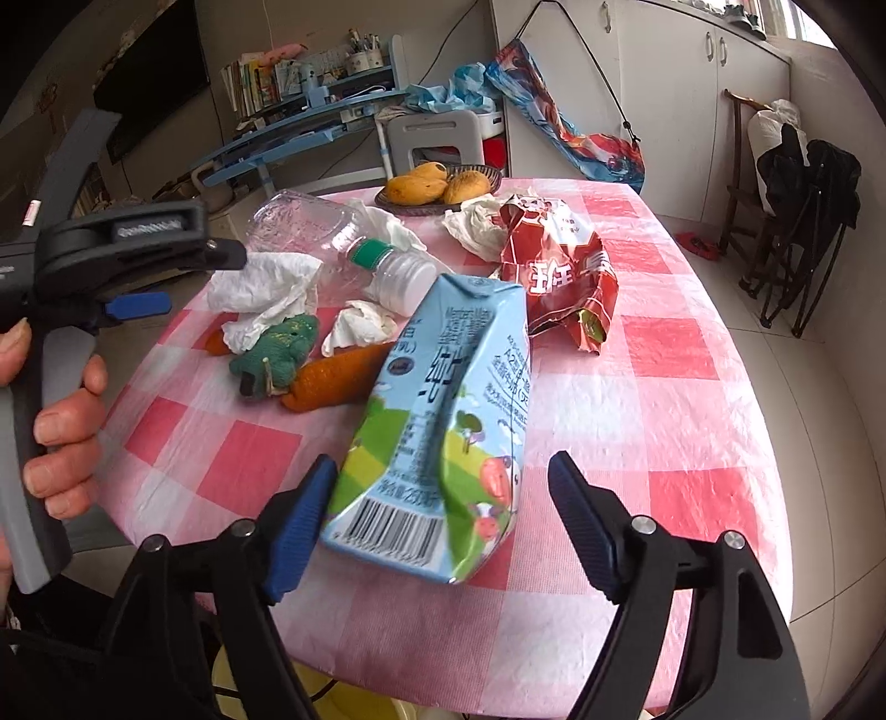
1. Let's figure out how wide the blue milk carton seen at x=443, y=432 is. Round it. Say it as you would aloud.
six centimetres
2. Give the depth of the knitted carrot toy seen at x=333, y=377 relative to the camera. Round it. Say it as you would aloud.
seventeen centimetres
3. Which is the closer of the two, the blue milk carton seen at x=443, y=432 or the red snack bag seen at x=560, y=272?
the blue milk carton
